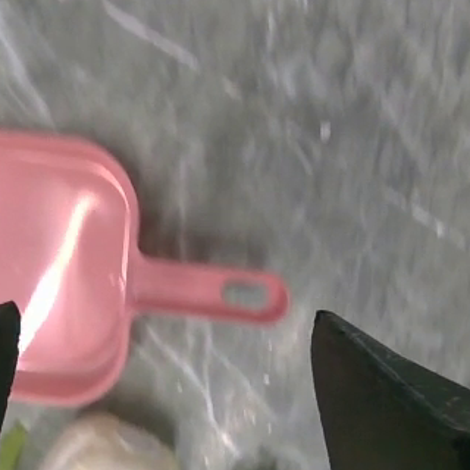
[request] If I add a logo on one half, which half makes it overlap the dustpan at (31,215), left or right?
[reply] left
[request] Starting from the middle of the photo, should the arm slide right or left to avoid the dustpan?
[reply] right
